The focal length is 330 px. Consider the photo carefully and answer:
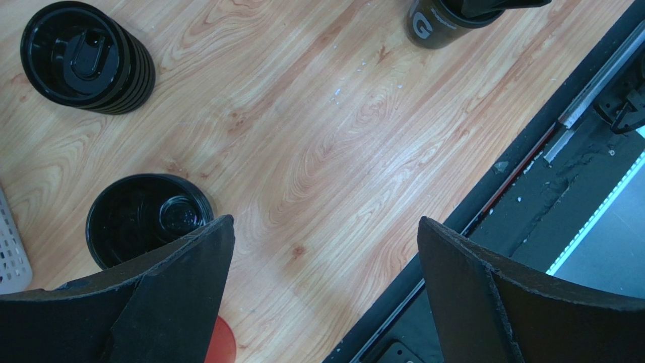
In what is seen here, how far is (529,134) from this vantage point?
1.502 ft

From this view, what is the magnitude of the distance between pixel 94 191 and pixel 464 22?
43.4 centimetres

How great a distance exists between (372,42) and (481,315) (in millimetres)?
381

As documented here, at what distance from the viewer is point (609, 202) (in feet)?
1.479

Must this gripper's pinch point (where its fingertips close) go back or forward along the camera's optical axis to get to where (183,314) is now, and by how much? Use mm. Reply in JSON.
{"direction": "back", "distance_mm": 53}

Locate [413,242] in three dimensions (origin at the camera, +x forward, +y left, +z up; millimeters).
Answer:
(418, -111, -74)

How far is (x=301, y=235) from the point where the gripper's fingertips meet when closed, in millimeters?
253

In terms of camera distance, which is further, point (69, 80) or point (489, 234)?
point (489, 234)

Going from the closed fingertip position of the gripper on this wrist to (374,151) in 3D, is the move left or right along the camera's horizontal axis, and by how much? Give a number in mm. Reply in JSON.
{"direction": "right", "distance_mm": 59}

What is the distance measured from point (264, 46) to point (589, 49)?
1.451 ft

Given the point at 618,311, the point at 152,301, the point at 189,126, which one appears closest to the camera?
the point at 618,311

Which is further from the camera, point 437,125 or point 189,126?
point 437,125

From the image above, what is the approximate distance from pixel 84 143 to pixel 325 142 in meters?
0.270

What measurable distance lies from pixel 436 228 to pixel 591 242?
1.523 ft

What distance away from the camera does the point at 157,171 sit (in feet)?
1.220

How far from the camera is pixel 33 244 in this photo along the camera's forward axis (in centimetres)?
35.4

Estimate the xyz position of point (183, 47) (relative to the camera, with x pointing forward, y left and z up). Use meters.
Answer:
(0.372, 0.164, 0.157)

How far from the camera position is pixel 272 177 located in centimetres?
39.0

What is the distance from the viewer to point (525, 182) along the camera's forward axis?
0.436 meters

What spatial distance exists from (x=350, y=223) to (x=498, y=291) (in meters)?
0.327

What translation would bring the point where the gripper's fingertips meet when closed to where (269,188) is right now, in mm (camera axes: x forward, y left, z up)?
(241, 68, 14)

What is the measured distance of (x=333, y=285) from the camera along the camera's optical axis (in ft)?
1.326

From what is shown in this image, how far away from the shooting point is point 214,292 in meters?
0.121

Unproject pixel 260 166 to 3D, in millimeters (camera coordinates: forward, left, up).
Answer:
(388, 79, 22)

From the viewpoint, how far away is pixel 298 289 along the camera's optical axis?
398 mm

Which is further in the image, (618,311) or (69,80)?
(69,80)

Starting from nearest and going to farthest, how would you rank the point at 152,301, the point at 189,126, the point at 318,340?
the point at 152,301 → the point at 189,126 → the point at 318,340
